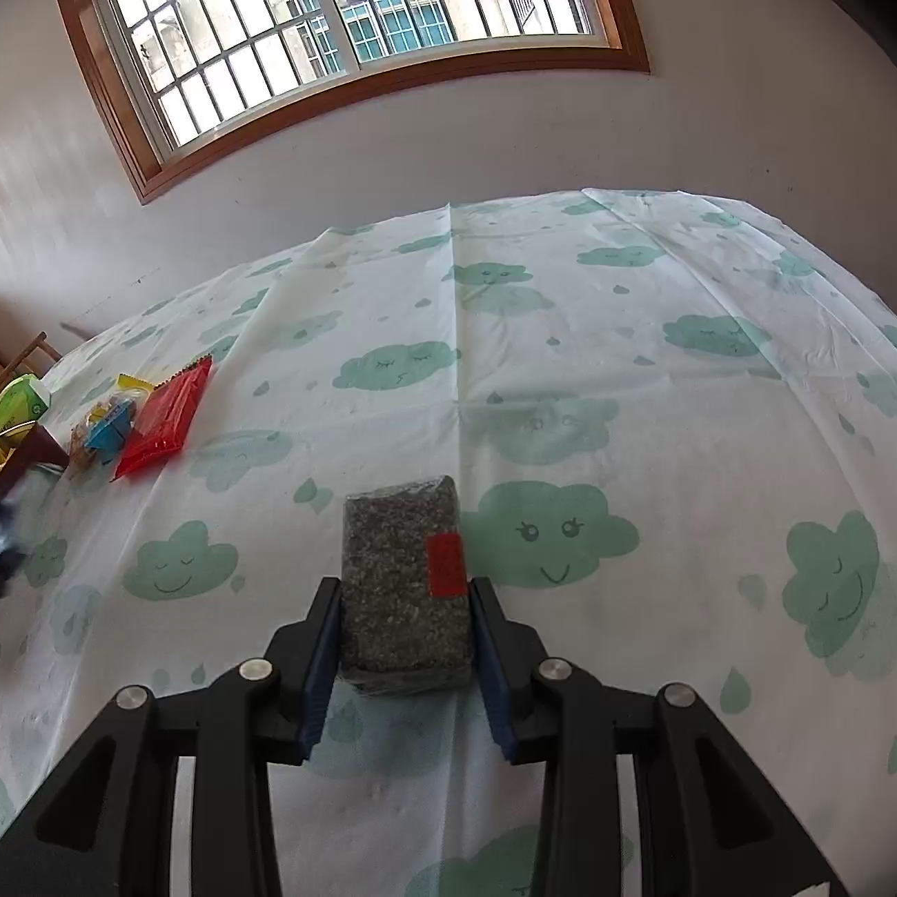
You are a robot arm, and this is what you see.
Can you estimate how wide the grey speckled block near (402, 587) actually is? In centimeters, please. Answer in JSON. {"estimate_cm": 3.4}
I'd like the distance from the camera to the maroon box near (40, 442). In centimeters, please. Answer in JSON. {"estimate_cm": 26.5}
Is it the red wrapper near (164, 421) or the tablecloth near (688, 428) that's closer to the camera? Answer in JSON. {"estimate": "tablecloth"}
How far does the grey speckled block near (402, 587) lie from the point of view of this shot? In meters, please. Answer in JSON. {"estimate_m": 0.112}
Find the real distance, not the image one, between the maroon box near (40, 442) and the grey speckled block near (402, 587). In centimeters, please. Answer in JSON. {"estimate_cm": 35.4}
